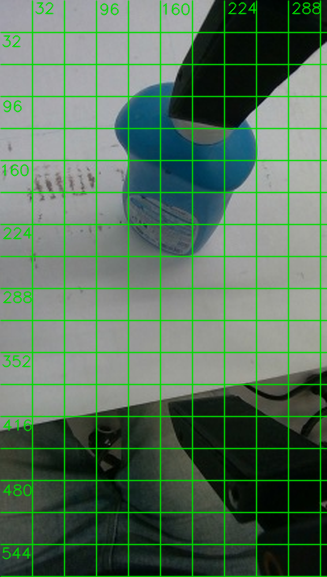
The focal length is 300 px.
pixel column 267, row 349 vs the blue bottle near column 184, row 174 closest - the blue bottle near column 184, row 174
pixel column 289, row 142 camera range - 34.1 cm
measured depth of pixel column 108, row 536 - 36.4 cm
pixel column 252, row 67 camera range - 7.5 cm
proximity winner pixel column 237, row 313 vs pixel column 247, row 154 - pixel column 247, row 154
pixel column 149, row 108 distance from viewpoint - 15.5 cm
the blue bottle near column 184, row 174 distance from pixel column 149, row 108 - 3.9 cm
